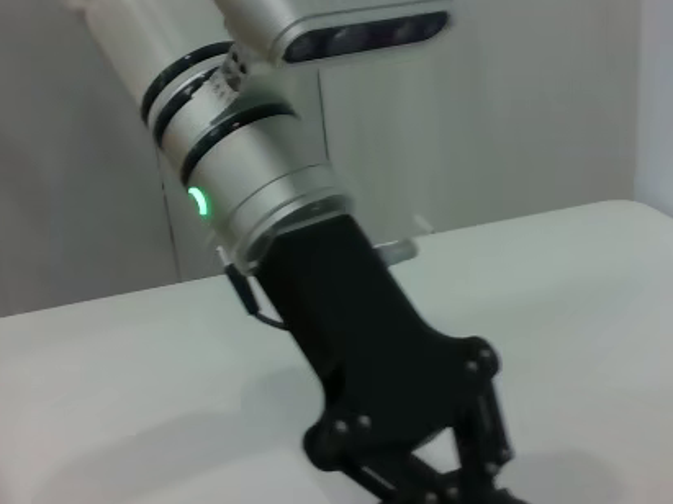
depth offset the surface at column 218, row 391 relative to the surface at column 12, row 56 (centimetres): -121.5
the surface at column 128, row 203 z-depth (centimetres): 199.3
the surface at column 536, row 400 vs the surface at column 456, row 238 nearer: surface at column 536, row 400
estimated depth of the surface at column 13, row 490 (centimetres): 53.9
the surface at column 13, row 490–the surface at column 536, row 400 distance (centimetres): 29.4
